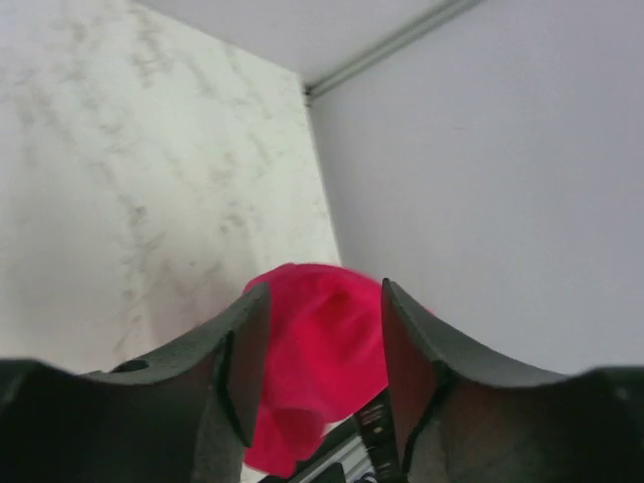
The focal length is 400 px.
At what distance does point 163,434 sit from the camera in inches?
2.21

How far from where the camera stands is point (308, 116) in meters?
0.832

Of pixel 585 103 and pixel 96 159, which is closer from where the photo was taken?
pixel 96 159

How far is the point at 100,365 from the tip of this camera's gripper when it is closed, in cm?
37.8

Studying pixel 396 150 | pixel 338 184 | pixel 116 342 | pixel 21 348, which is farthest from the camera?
pixel 338 184

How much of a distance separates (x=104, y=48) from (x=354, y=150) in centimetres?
49.6

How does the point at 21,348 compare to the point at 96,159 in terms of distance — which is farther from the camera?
the point at 96,159

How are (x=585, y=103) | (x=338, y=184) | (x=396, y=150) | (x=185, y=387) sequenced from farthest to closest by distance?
(x=338, y=184) > (x=396, y=150) > (x=585, y=103) > (x=185, y=387)

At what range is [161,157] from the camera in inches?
21.06

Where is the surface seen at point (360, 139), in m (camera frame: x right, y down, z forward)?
(0.071, -0.222, 0.843)

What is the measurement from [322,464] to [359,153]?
594mm

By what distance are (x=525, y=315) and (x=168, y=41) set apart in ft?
2.375

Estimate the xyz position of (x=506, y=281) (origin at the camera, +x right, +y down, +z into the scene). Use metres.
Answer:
(0.311, 0.066, 0.682)

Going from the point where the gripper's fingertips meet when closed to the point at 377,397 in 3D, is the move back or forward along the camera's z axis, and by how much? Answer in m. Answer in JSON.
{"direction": "forward", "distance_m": 0.297}

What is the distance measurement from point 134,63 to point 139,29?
2.43 inches

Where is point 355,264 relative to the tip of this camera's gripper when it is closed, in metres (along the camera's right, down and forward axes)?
(0.063, 0.027, 0.711)

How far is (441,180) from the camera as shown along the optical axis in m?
0.743

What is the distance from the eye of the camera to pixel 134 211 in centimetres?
48.8

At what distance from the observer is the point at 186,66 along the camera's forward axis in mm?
606

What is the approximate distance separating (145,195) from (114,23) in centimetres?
24.3

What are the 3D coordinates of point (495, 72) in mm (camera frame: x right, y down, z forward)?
(289, -293, 673)

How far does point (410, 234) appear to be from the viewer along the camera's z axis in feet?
2.581

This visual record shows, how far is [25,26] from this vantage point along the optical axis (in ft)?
1.445

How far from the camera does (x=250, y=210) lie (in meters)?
0.639

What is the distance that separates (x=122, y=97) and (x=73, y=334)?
0.305 metres

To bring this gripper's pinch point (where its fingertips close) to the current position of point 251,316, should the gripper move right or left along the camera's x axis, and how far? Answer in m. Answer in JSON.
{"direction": "left", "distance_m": 0.020}

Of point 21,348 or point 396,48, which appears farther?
point 396,48
